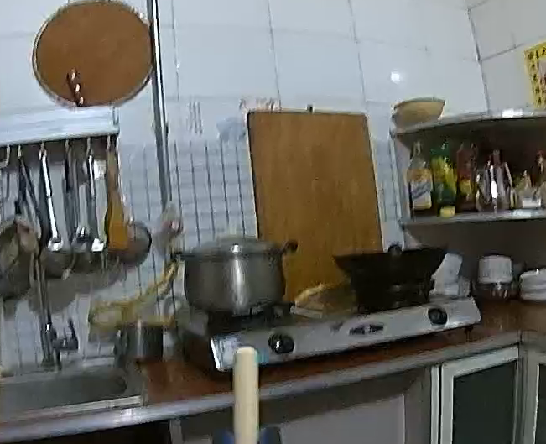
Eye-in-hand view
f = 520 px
what is distance between pixel (377,223) and pixel (327,190)
I need it in meters. Round it. Leave out the unit.
0.2
For this image, is the camera closer to pixel (198,373) or not, when compared with pixel (104,107)?
Yep.
How far does the camera sit from pixel (368,217)? I need it in meters. Round it. Leave out the unit.
1.7
Tell me how far it is between pixel (198,373) and pixel (104,107). I need it in meters. Round it. Leave out the unit.
0.8
Please determine how far apart pixel (368,217) and pixel (52,169) are. I need it in meters. Round it. Leave out the unit.
1.0
Tell me the distance from the viewpoint to pixel (377,223). I need it in meters. Round it. Leave out the unit.
1.7
Compute the depth of pixel (310,307) in camera coordinates. I need it in meters. Round it. Leave out the unit.
1.4
